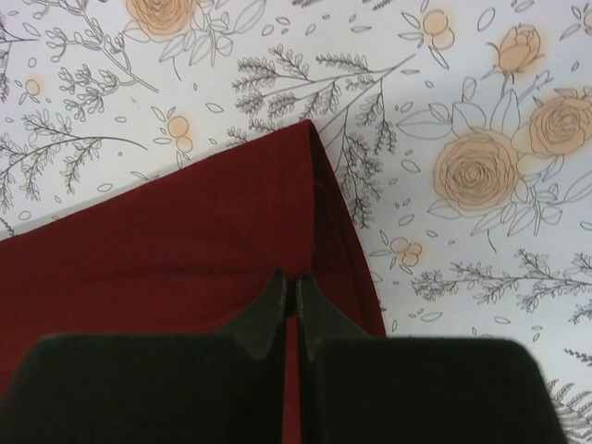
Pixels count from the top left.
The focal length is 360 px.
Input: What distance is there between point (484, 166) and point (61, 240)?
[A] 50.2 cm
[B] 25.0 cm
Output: B
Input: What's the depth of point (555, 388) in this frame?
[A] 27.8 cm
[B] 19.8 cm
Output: B
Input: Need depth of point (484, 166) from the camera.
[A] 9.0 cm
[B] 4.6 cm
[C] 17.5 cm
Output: C
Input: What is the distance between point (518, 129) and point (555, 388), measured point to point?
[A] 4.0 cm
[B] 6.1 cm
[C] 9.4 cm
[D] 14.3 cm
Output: D
